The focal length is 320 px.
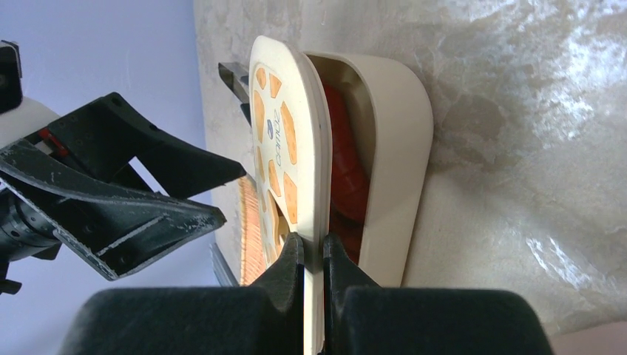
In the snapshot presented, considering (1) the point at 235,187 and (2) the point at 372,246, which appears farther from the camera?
(1) the point at 235,187

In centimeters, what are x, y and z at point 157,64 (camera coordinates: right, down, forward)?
(-29.2, -21.1, 57.2)

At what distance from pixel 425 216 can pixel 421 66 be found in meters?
0.082

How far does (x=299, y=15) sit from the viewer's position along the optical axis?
0.855 ft

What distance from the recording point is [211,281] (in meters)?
0.821

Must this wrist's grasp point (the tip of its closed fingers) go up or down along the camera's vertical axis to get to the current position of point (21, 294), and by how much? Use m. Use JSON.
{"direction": "down", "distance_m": 0.187}

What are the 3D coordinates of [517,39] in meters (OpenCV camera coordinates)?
(0.079, -0.056, 0.126)

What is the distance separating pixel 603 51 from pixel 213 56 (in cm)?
49.3

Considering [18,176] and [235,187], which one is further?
[235,187]

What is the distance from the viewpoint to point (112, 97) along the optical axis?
0.245 metres

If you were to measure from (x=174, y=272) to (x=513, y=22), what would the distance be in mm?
805

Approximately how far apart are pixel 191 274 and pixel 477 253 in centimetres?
76.1

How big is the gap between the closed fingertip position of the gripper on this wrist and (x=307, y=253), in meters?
0.044

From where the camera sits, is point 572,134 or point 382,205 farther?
point 382,205

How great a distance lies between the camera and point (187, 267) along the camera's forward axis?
0.769 meters

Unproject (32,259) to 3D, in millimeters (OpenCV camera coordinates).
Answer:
(-533, 145, 590)

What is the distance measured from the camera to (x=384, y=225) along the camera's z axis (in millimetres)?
173

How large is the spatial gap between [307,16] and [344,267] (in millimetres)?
221

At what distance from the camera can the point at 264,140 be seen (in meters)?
0.172

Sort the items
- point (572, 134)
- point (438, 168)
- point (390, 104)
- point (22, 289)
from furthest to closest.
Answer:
1. point (22, 289)
2. point (438, 168)
3. point (390, 104)
4. point (572, 134)

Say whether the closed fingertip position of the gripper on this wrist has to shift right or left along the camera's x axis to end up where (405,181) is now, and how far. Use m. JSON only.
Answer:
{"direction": "right", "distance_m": 0.047}

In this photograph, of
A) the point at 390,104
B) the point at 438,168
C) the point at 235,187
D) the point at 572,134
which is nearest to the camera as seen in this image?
the point at 572,134

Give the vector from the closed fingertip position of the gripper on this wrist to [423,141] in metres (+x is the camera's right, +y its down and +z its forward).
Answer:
(0.054, -0.046, 0.013)

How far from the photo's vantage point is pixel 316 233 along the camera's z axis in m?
0.124

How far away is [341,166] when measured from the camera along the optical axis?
191 millimetres

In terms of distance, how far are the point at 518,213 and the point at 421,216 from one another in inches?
2.23

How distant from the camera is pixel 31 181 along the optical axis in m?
0.173
